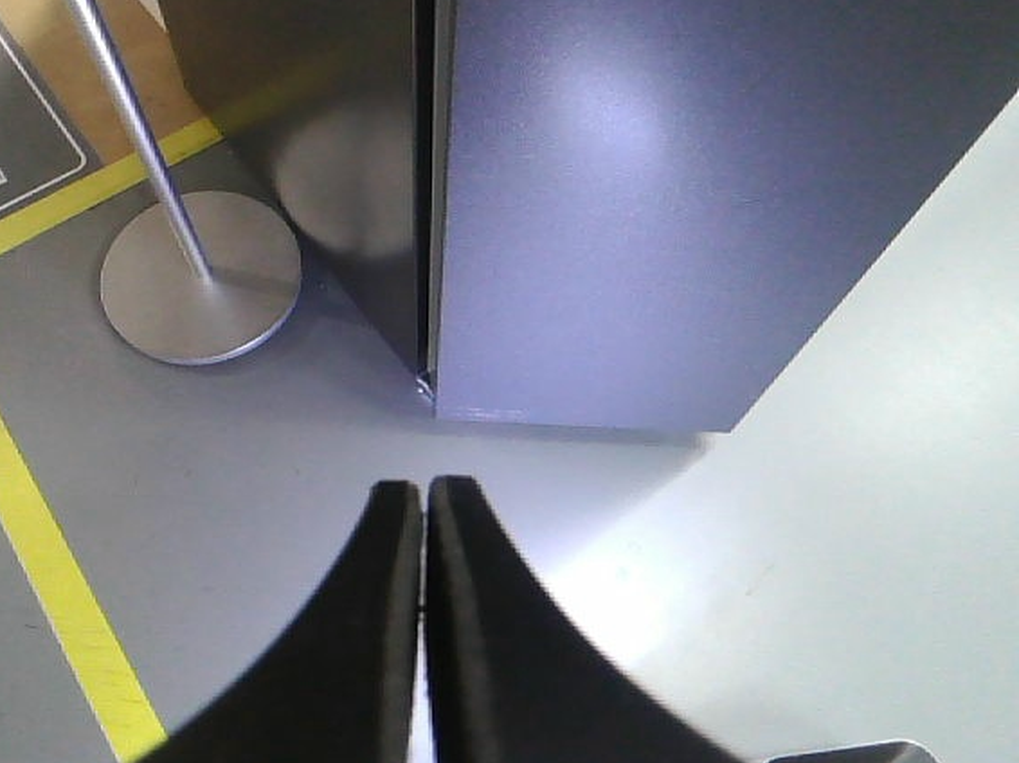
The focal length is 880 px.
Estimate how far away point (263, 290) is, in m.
1.20
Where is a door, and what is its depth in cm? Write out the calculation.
Position in the image: (677, 141)
Edge pixels: (447, 169), (951, 169)
Apparent span = 951 - 447 = 504 px
Physical span ≈ 34.7 cm
Distance from the camera = focal length · physical span / apparent span = 880 · 34.7 / 504 = 60.6 cm
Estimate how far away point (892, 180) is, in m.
0.62
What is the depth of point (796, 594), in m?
1.02
